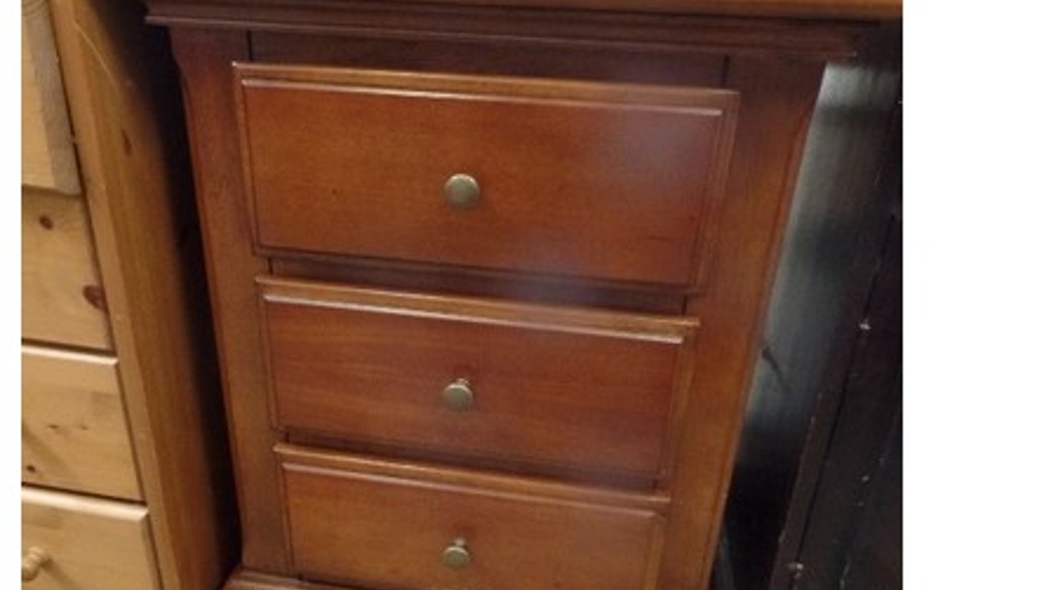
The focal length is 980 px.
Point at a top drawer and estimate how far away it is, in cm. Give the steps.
Location: (485, 170)
Endpoints: (245, 151), (720, 189)
Size in the image = sqrt((720 - 245)^2 + (189 - 151)^2) = 477 px
Real size ≈ 33.7 cm
Depth = focal length * real size / size in the image = 980 * 33.7 / 477 = 69.2 cm
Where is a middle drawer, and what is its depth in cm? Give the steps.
Location: (476, 377)
Endpoints: (264, 349), (683, 400)
Size in the image = sqrt((683 - 264)^2 + (400 - 349)^2) = 422 px
Real size ≈ 33.2 cm
Depth = focal length * real size / size in the image = 980 * 33.2 / 422 = 77.1 cm
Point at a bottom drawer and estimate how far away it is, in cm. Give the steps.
Location: (471, 537)
Endpoints: (288, 508), (654, 565)
Size in the image = sqrt((654 - 288)^2 + (565 - 508)^2) = 370 px
Real size ≈ 32.1 cm
Depth = focal length * real size / size in the image = 980 * 32.1 / 370 = 85.0 cm
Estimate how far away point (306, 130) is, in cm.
70.5
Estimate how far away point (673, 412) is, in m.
0.76
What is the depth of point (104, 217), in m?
0.73
